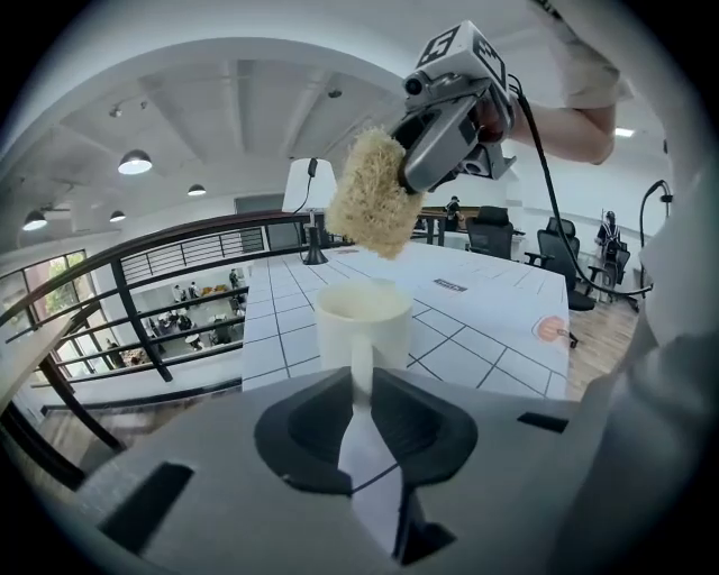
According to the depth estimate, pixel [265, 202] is 16 feet from the camera.
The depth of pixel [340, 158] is 16 feet.
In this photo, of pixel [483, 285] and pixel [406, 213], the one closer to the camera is pixel [406, 213].
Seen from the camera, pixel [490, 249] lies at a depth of 5 feet.
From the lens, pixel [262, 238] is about 15 feet away.
